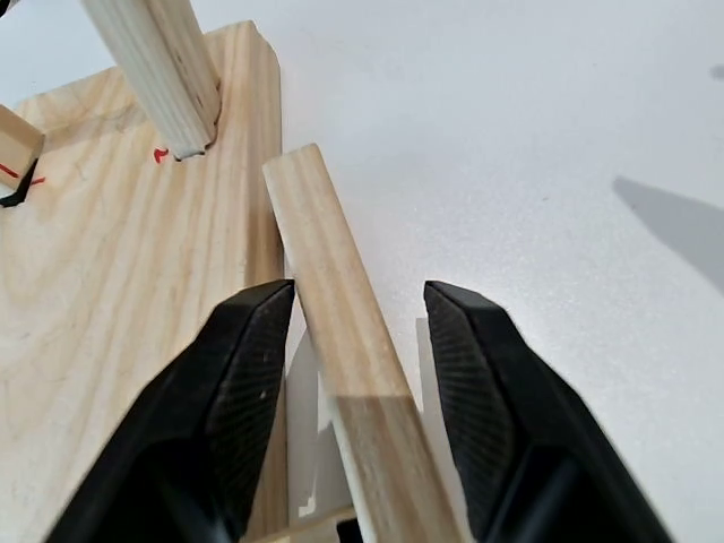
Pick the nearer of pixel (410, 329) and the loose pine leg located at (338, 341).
The loose pine leg located at (338, 341)
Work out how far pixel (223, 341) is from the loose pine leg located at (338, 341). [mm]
About 34 millimetres
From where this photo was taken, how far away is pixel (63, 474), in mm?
About 95 millimetres
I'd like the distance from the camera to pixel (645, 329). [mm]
About 104 millimetres
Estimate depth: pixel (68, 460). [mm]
About 96 millimetres
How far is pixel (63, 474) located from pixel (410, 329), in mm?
About 109 millimetres
